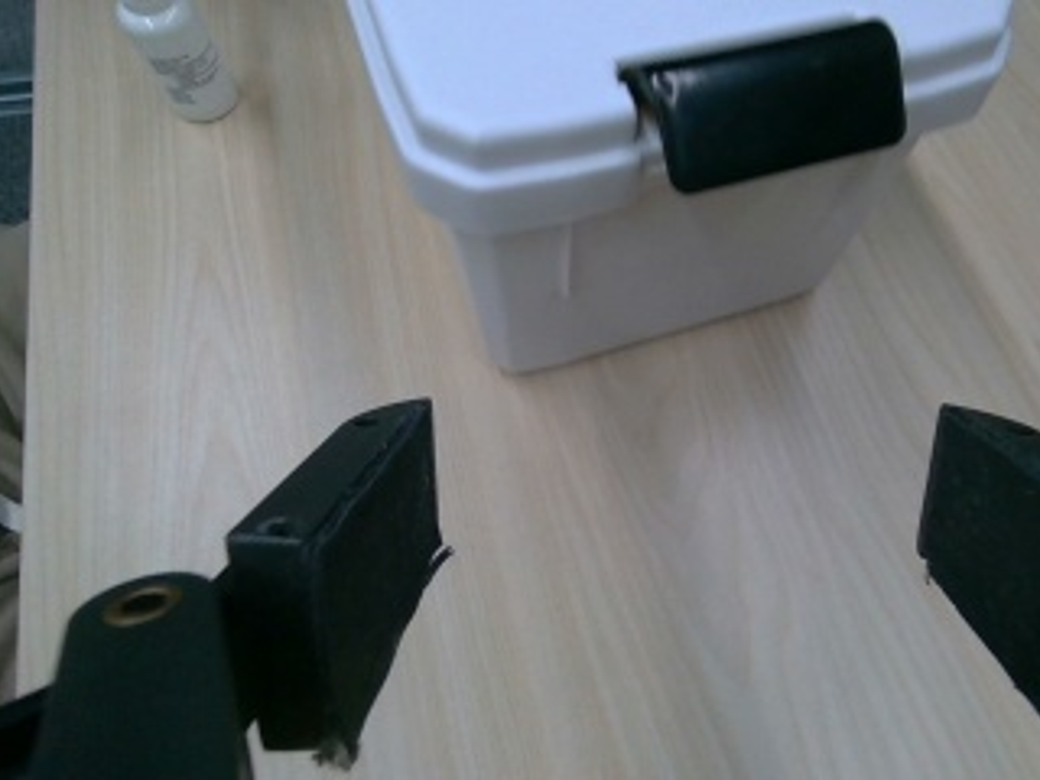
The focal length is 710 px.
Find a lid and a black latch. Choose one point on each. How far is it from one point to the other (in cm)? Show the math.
Lid: at (528, 144), depth ≈ 16.5 cm
Black latch: at (775, 105), depth ≈ 16.6 cm
Gap in the image plane ≈ 5.9 cm
Depth gap = 16.6 − 16.5 = 0.1 cm
Straight-line distance = √(gap in the image plane² + depth gap²) = √(5.9² + 0.1²) = 5.9 cm
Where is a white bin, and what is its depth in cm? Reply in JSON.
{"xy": [609, 261], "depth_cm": 22.5}
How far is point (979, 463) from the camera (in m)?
0.086
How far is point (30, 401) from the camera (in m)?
0.277
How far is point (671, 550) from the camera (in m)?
0.272
